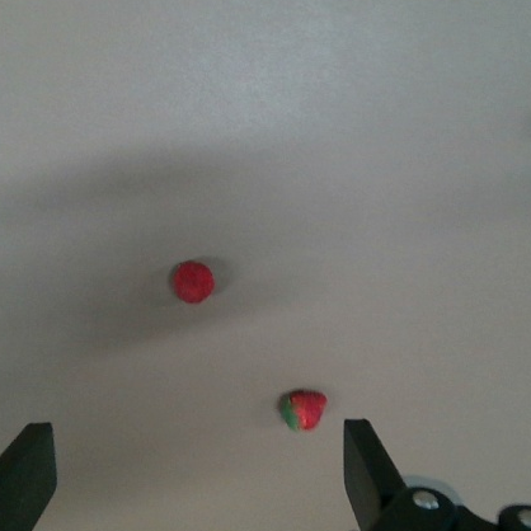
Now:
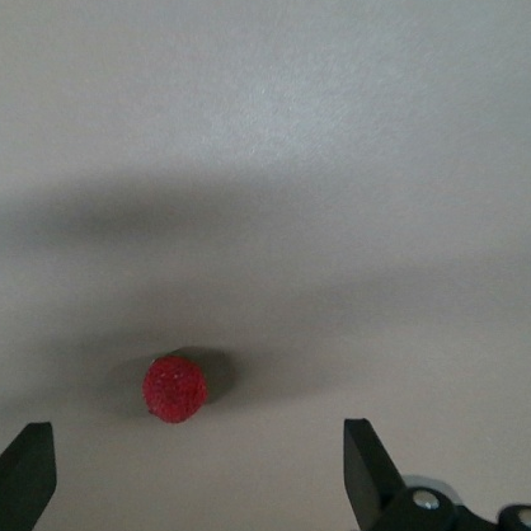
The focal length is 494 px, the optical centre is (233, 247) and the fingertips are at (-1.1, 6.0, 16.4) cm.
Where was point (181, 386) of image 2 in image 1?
[195, 280]
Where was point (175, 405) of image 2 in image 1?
[194, 292]
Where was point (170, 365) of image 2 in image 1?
[188, 268]
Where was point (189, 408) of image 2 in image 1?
[205, 293]
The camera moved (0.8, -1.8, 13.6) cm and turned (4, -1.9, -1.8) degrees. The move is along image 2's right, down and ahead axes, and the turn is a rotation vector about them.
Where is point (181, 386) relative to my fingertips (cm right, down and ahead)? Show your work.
Match in image 1: (195, 280)
Lens distortion: small
With the camera's turn undone = (195, 280) rotated by (-4, 1.9, 1.8) degrees = (210, 314)
Parallax in y = 314 - 386 = -72 px
Pixels from centre = 314 - 247 = 67 px
Depth = (focal length * move down - pixels from centre * move ahead) / parallax = (494 * (-1.8) - 67 * 13.6) / (-72) = (-889.2 - 911.2) / (-72) = -1800.4 / (-72) = 25.0 cm
Right of the camera = (x - centre x) * depth / focal length = (181 - 233) * 25.0 / 494 = -2.6 cm
Down from the camera = (y - centre y) * depth / focal length = (386 - 247) * 25.0 / 494 = 7.0 cm
Offset = (right, down, depth) - fingertips = (-2.6, 7.0, 25.0) - (-1.1, 6.0, 16.4) = (-1.5, 1.0, 8.6) cm
Between the fingers? no
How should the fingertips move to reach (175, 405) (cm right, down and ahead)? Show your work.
Match in image 1: (194, 292)
Lens distortion: small
With the camera's turn undone = (194, 292) rotated by (-4, 1.9, 1.8) degrees = (208, 326)
Parallax in y = 326 - 405 = -79 px
Pixels from centre = 326 - 247 = 79 px
Depth = (focal length * move down - pixels from centre * move ahead) / parallax = (494 * (-1.8) - 79 * 13.6) / (-79) = (-889.2 - 1074.4) / (-79) = -1963.6 / (-79) = 24.9 cm
Right of the camera = (x - centre x) * depth / focal length = (175 - 233) * 24.9 / 494 = -2.9 cm
Down from the camera = (y - centre y) * depth / focal length = (405 - 247) * 24.9 / 494 = 8.0 cm
Offset = (right, down, depth) - fingertips = (-2.9, 8.0, 24.9) - (-1.1, 6.0, 16.4) = (-1.8, 2.0, 8.5) cm
Between the fingers? no
